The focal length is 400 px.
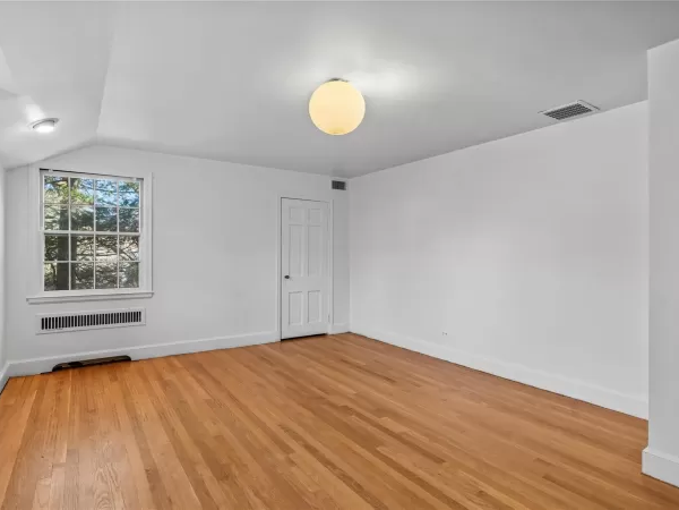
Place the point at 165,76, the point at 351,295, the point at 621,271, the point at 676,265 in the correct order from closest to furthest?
the point at 676,265 < the point at 165,76 < the point at 621,271 < the point at 351,295

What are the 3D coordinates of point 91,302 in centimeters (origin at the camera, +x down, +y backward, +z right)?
(55, -471, -290)

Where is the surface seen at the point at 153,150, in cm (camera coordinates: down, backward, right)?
(-128, -494, -228)

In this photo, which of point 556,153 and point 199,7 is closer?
point 199,7

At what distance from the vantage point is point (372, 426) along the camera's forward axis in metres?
3.09

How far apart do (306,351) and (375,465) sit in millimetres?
2950

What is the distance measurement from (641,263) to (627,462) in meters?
1.59

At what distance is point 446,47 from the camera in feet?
7.98

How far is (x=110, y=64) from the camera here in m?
2.60

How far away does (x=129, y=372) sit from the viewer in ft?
14.5

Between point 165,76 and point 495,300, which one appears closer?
point 165,76

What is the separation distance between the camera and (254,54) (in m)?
2.51

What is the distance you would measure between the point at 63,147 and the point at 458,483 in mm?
4630

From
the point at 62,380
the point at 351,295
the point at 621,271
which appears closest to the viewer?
the point at 621,271

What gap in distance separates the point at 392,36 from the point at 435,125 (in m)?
1.73

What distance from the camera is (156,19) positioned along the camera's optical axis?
6.97 feet

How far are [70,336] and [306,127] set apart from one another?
3.55 m

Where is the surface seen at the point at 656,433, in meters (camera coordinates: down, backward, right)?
(1.07, -2.44, 1.90)

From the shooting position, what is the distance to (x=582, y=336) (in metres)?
3.71

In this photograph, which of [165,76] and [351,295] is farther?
[351,295]

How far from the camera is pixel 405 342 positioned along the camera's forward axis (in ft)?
18.3

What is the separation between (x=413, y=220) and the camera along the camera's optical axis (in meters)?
5.51

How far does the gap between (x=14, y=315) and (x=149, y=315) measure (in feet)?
4.38
